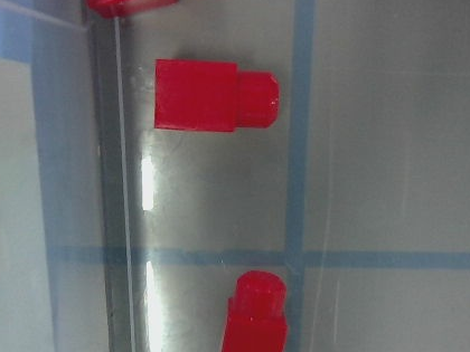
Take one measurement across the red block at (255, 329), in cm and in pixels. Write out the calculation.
Actual span ≈ 3.0 cm
Edges: (226, 325), (286, 335)
Span in pixels = √((286 − 226)² + (335 − 325)²) = 61 px
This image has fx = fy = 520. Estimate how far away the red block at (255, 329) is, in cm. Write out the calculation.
Distance = focal length × actual span ÷ span in pixels = 520 × 3.0 ÷ 61 = 25.6 cm
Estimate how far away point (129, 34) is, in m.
0.260
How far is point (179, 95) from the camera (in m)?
0.232
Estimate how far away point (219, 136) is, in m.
0.271
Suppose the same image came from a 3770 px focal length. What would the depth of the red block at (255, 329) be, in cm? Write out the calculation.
Distance = focal length × actual span ÷ span in pixels = 3770 × 3.0 ÷ 61 = 185.4 cm
